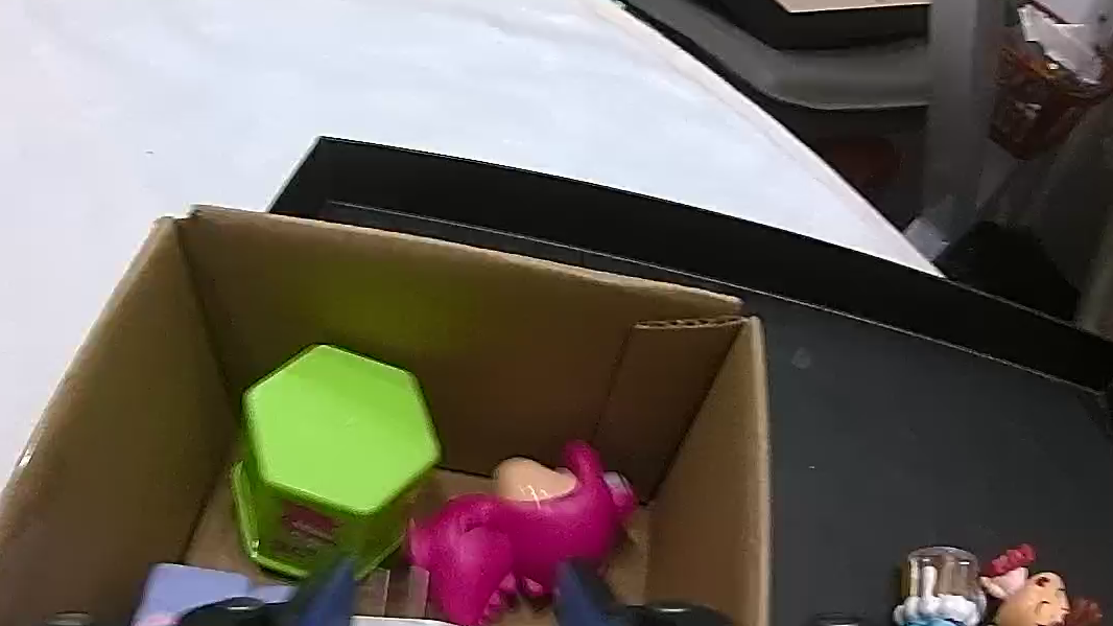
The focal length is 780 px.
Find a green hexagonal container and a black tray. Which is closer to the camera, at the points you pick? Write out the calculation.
Green hexagonal container: pixel (341, 444), depth: about 18.4 cm
Black tray: pixel (928, 407), depth: about 27.4 cm
Depths: 18.4 < 27.4
Answer: green hexagonal container
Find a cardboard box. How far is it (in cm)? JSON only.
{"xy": [527, 355], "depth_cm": 19.3}
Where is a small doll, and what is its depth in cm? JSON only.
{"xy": [1033, 615], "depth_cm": 19.7}
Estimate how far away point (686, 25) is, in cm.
51.2
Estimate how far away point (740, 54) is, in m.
0.49
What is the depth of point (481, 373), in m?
0.20
